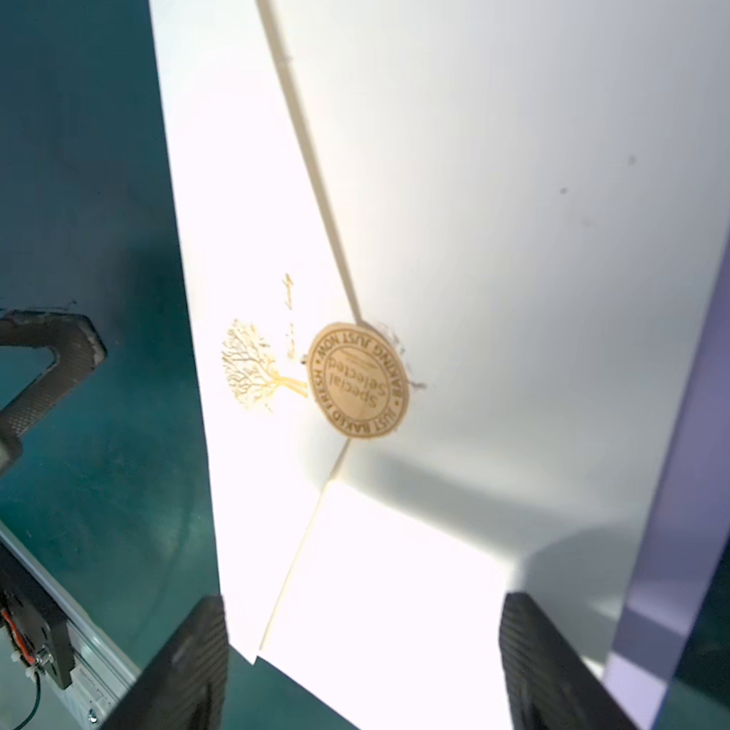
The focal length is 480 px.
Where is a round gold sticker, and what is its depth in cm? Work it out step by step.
Location: (359, 380)
Opposite edges: (338, 323), (377, 438)
Apparent size = √((377 - 338)² + (438 - 323)²) = 121 px
Actual size ≈ 2.6 cm
Depth = focal length × actual size / apparent size = 480 × 2.6 / 121 = 10.3 cm
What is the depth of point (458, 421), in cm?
9.5
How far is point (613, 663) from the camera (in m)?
0.094
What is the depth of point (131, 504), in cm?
20.1
